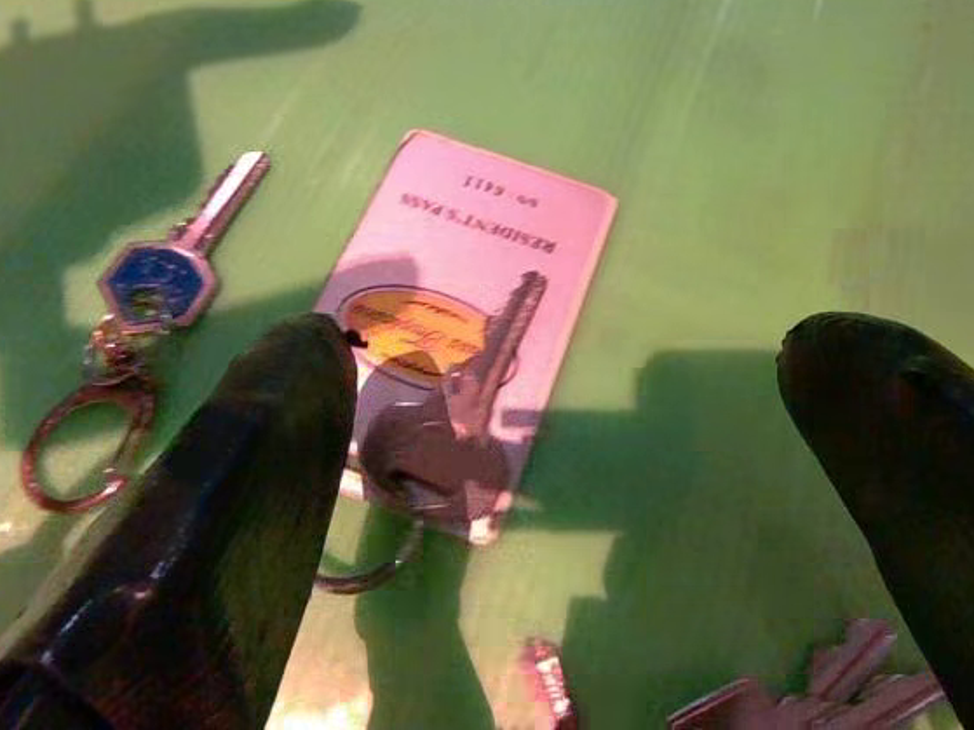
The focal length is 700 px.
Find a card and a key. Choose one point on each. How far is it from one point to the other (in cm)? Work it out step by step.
Card: pixel (462, 220), depth ≈ 15.1 cm
Key: pixel (157, 286), depth ≈ 13.8 cm
Difference across the image ≈ 6.1 cm
Depth difference = 15.1 - 13.8 = 1.3 cm
Total distance = √(difference across the image² + depth difference²) = √(6.1² + 1.3²) = 6.2 cm
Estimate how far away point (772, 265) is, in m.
0.15
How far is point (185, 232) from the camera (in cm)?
14.5
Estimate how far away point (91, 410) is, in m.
0.13
